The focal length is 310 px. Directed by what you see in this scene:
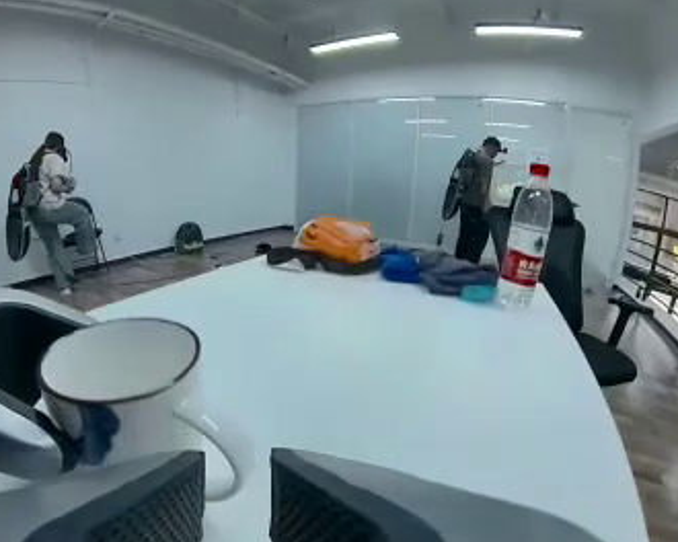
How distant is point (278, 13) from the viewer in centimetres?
409.7

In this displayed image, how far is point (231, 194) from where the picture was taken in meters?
4.69

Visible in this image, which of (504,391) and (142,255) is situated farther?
(142,255)

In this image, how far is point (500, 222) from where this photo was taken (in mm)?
1571

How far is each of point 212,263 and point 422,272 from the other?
324.3 centimetres

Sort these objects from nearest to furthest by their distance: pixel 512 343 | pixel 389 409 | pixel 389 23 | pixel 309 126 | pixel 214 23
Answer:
1. pixel 389 409
2. pixel 512 343
3. pixel 214 23
4. pixel 389 23
5. pixel 309 126

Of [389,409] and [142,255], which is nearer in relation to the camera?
[389,409]

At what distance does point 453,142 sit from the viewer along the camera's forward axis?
4770 millimetres

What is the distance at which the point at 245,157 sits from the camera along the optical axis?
483.6cm

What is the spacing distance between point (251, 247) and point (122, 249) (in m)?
1.82

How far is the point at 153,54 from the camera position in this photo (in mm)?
3042

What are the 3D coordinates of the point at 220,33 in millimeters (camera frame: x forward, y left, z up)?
(3543, 1368, 3323)

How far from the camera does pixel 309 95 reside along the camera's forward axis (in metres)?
5.46

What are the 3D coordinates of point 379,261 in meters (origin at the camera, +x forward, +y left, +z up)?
(0.657, -0.082, 0.019)

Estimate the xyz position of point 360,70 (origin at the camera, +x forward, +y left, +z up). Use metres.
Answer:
(5.026, -0.533, 3.374)

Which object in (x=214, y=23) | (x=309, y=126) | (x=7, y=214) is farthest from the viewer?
(x=309, y=126)

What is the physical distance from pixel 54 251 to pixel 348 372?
3051mm

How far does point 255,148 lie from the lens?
197.00 inches

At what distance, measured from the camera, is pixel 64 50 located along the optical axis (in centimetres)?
207.7

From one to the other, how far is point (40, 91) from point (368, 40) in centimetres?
400.1

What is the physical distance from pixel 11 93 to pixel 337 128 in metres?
4.80

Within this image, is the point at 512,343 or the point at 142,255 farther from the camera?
the point at 142,255

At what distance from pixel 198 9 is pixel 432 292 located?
4.69 metres
